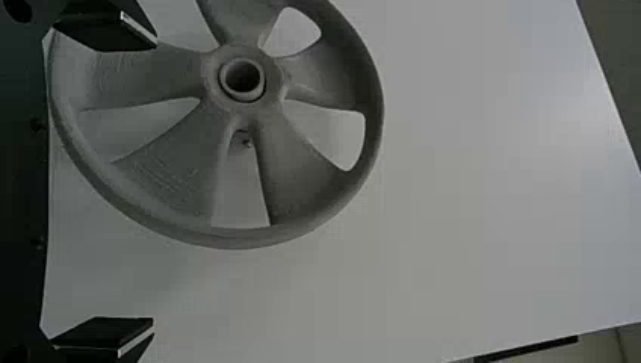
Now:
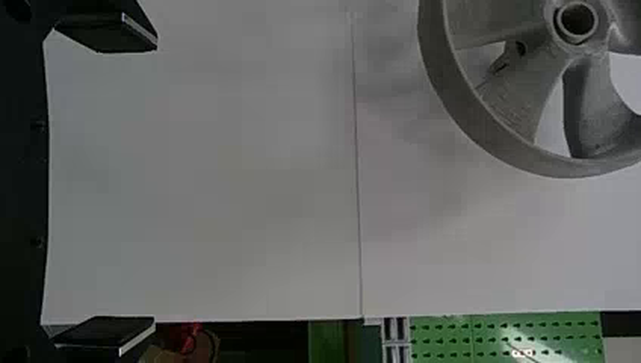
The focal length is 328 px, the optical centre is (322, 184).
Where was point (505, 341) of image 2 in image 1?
out of view
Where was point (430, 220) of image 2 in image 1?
[137, 304]
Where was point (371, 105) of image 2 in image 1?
[72, 170]
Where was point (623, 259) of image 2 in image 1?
[365, 322]
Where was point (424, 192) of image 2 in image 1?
[131, 271]
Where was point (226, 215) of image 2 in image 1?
out of view
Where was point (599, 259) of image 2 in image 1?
[339, 326]
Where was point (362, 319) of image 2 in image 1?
out of view
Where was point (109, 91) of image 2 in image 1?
out of view
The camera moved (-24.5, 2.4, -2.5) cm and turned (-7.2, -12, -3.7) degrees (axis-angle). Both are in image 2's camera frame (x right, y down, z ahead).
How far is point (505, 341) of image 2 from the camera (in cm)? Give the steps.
In image 1: out of view, so can't triangulate
Depth by eye ≈ 119.4 cm
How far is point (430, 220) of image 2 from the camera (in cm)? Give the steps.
In image 1: (137, 304)
Lens distortion: small
With the camera's turn undone = (137, 304) rotated by (7.2, 12, 3.7) degrees = (218, 242)
Parallax in x = 218 - 430 = -212 px
Pixels from centre = 218 - 322 = -104 px
Depth = (focal length · move right - pixels from centre · move ahead) / parallax = (328 · (-24.5) - (-104) · (-2.5)) / (-212) = (-8036 - 260) / (-212) = -8296 / (-212) = 39.1 cm
